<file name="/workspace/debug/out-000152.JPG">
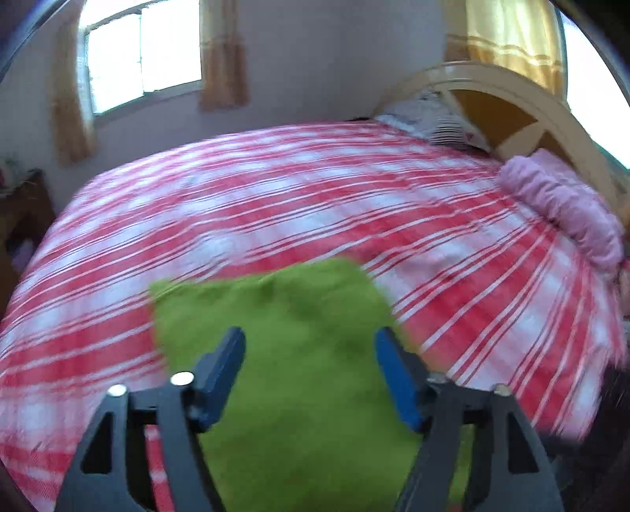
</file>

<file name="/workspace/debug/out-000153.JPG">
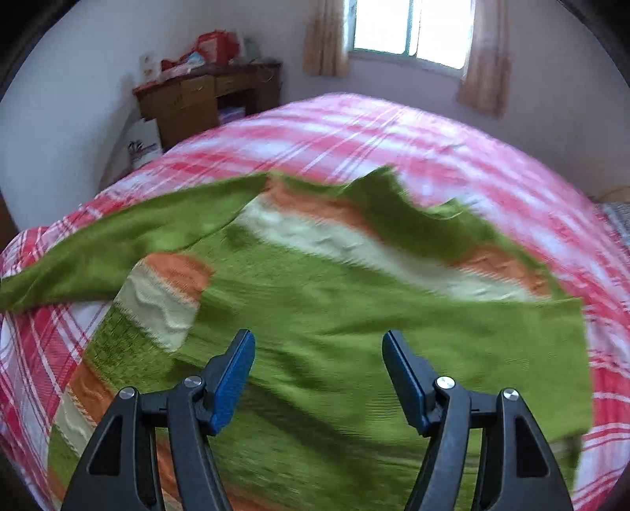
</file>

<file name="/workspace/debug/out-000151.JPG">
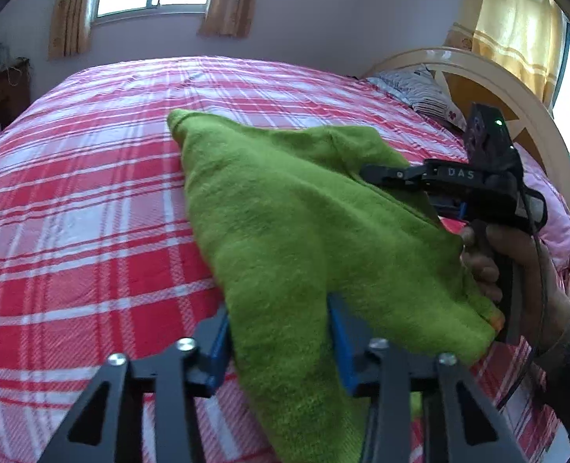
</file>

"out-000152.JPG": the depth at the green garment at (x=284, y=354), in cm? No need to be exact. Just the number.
21
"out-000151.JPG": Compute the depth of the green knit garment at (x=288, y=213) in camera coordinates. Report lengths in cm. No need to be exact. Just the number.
13
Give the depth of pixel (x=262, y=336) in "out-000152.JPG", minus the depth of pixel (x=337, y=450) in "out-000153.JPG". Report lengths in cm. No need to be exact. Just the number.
13
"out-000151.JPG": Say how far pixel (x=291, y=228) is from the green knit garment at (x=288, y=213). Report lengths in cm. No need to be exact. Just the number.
1
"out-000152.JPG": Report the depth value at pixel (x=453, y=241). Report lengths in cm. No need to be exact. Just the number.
36
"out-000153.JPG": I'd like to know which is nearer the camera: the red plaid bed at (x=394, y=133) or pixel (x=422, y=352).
pixel (x=422, y=352)
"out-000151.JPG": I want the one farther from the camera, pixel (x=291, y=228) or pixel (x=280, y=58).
pixel (x=280, y=58)
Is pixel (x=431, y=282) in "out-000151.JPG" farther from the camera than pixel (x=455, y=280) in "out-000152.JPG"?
No.
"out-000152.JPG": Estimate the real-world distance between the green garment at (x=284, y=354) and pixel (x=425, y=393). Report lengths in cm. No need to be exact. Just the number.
16
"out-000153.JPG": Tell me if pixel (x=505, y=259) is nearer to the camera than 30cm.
Yes.
